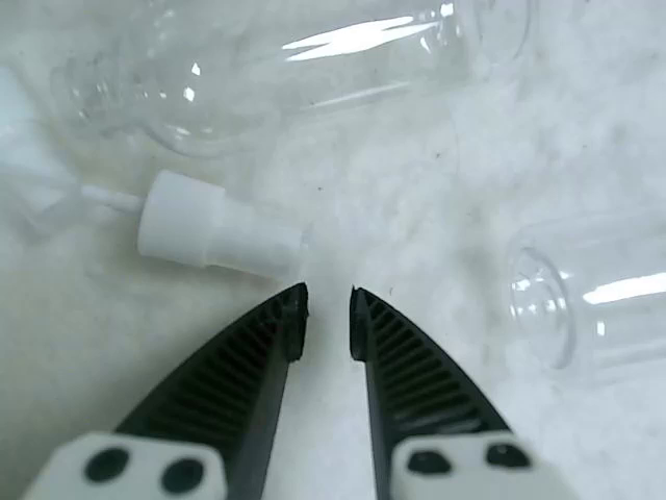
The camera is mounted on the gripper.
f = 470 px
Q1. If you measured straight from the spot at <298, 363> to the spot at <481, 444> with a ruler, what would you get?
A1. 8.1 centimeters

Q2. Tell me the distance between the camera and the spot at <63, 88>.
A2. 15.4 centimeters

Q3. What's the camera depth reading for the spot at <13, 359>?
A3. 14.5 centimeters

Q4. Find the distance between the spot at <384, 321> and the camera.
A4. 12.4 centimeters

Q5. How far is the spot at <232, 69> from where the picture was taken?
A5. 15.8 centimeters

Q6. Check whether the distance from the camera to the spot at <298, 363> is below 30 centimeters.
A6. yes

Q7. Is the distance from the camera to the spot at <211, 238> smaller than the distance from the camera to the spot at <481, 444>?
A7. no

Q8. Distance of the spot at <384, 321> relative to the spot at <13, 359>?
A8. 11.6 centimeters

